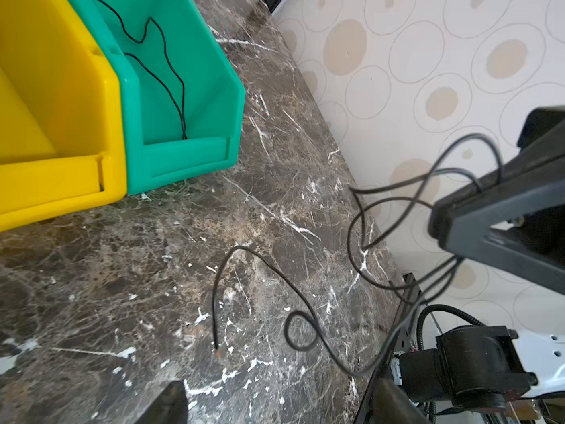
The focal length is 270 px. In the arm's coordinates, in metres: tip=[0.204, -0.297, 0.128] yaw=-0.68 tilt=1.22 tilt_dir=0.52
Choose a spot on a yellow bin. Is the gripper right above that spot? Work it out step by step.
Yellow bin: at (36, 89)
Where the gripper would land: (137, 417)
Gap right in the image ≈ -0.119 m
Gap up in the image ≈ 0.158 m
Image right, in the arm's axes = (cos(yaw), sin(yaw)) = (cos(-0.68), sin(-0.68)) = (0.778, -0.629)
Image up, in the arm's axes = (-sin(yaw), cos(yaw)) = (0.629, 0.778)
Move = gap right × image right + gap up × image up = -0.119 × (0.778, -0.629) + 0.158 × (0.629, 0.778) = (0.007, 0.198) m
Goal = tip + move = (0.204, -0.297) + (0.007, 0.198) = (0.211, -0.099) m
Distance to move = √(0.007² + 0.198²) = 0.198 m
Lined up (within 0.02 m)? 0.198 ≥ 0.02, so no
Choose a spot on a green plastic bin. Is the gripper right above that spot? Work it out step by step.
Green plastic bin: at (164, 158)
Where the gripper would land: (137, 417)
Gap right in the image ≈ -0.041 m (measured parallel to the ground, though from here the point appears right of the landing spot)
Gap up in the image ≈ 0.147 m
Image right, in the arm's axes = (cos(yaw), sin(yaw)) = (cos(-0.68), sin(-0.68)) = (0.778, -0.629)
Image up, in the arm's axes = (-sin(yaw), cos(yaw)) = (0.629, 0.778)
Move = gap right × image right + gap up × image up = -0.041 × (0.778, -0.629) + 0.147 × (0.629, 0.778) = (0.061, 0.140) m
Goal = tip + move = (0.204, -0.297) + (0.061, 0.140) = (0.265, -0.157) m
Distance to move = √(0.061² + 0.140²) = 0.153 m
Lined up (within 0.02 m)? 0.153 ≥ 0.02, so no
